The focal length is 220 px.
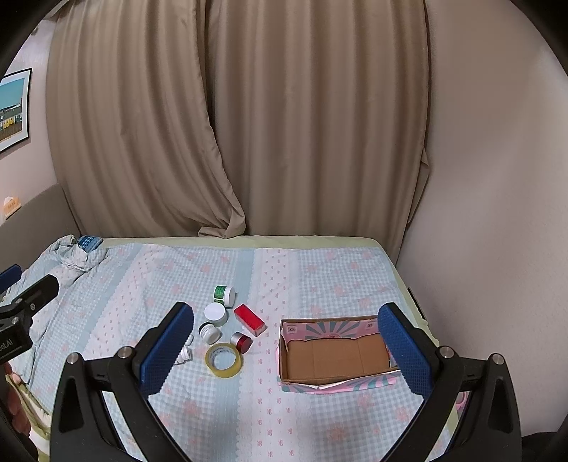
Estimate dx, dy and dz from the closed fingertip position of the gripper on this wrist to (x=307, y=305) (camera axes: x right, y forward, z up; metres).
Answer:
(0.076, 0.570, -0.170)

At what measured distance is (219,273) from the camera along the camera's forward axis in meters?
0.822

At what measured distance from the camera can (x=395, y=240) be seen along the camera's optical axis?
3.309 ft

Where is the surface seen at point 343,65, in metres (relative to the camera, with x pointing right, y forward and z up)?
(0.230, 0.611, 0.680)

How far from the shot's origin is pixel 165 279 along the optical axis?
776mm

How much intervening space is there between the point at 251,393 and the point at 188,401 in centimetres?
17.3

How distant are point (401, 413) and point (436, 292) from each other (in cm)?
55.4

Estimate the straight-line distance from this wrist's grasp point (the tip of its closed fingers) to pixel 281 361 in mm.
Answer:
409

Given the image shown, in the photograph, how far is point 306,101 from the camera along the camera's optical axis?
0.713 m

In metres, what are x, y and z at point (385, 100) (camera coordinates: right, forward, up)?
(0.392, 0.645, 0.552)

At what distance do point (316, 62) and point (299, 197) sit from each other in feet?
1.970

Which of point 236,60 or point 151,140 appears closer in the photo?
point 236,60

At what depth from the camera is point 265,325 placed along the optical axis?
0.636 m

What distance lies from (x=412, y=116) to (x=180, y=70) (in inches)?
37.27

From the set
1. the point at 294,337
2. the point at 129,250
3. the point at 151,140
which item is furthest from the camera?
the point at 129,250

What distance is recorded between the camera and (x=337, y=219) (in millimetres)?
1004

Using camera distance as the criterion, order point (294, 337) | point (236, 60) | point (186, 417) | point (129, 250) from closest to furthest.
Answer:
point (186, 417)
point (294, 337)
point (236, 60)
point (129, 250)

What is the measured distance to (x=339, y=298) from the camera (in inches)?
28.37

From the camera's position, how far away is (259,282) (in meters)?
0.789

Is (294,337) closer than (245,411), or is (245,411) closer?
(245,411)

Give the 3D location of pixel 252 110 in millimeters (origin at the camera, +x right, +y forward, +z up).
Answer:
(-125, 763, 535)

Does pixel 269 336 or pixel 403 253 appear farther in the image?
pixel 403 253

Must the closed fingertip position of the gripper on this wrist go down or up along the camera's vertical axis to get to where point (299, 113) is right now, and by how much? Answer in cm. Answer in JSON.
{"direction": "up", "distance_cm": 54.6}

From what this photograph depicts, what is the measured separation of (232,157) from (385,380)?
97.9cm

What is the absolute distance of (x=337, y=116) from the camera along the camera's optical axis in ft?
2.447

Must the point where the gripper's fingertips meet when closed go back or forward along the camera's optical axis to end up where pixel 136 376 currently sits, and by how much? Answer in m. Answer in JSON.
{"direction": "back", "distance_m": 0.073}

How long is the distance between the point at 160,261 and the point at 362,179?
0.970 meters
